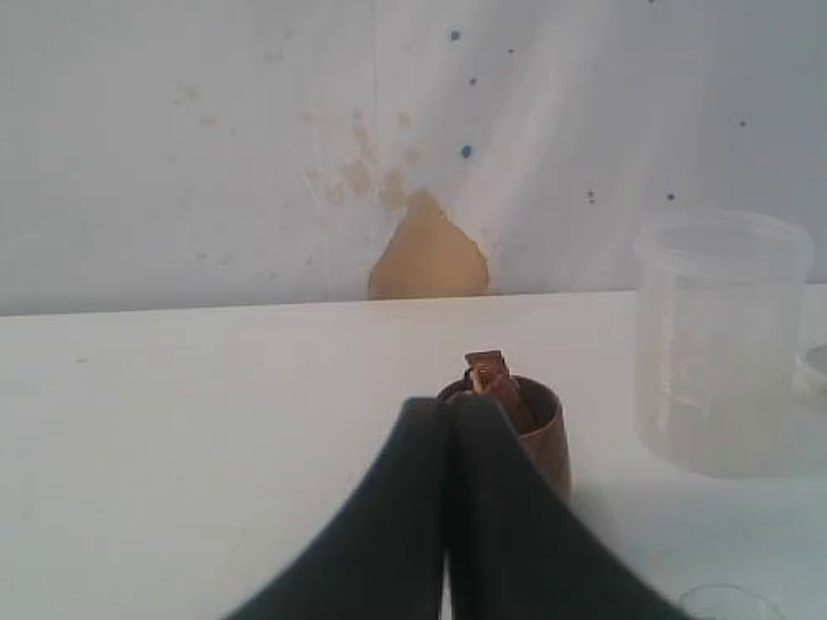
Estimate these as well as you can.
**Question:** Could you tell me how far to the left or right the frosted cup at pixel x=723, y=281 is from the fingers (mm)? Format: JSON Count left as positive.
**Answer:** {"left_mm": -156}

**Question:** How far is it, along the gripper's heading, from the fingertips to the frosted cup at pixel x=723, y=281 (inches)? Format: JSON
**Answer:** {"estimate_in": 12.1}

